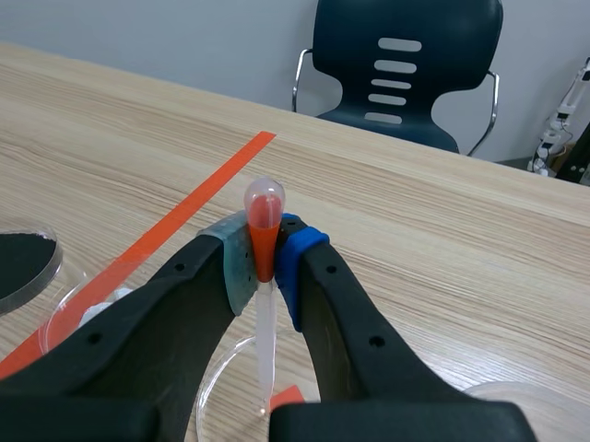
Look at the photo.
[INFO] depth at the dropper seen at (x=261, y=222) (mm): 107
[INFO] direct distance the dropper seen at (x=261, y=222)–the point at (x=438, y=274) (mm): 215
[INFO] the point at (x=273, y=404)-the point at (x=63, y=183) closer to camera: point at (x=273, y=404)
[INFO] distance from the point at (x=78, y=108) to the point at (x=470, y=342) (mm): 493
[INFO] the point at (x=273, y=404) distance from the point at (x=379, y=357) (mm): 163
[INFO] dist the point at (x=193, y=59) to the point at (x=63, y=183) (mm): 819
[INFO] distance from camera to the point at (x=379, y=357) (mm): 61
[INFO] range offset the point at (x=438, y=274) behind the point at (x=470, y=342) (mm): 42
